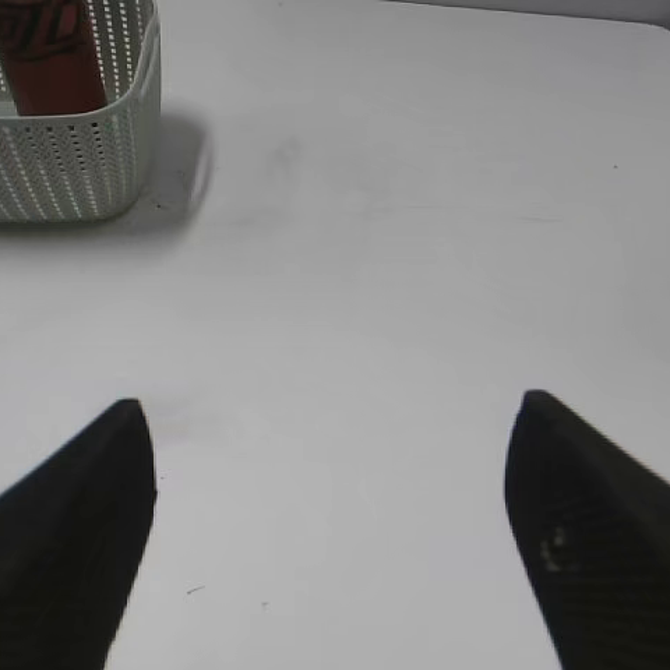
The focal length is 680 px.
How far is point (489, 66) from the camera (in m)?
0.559
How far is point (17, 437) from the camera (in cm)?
33.6
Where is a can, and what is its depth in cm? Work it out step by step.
Position in the image: (50, 57)
Edge pixels: (2, 62), (95, 45)
Apparent span = sqrt((95 - 2)**2 + (62 - 45)**2) = 95 px
True span ~ 5.1 cm
Depth = focal length * true span / apparent span = 680 * 5.1 / 95 = 36.5 cm
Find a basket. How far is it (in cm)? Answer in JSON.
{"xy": [48, 155], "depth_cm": 37.0}
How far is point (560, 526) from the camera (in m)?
0.100
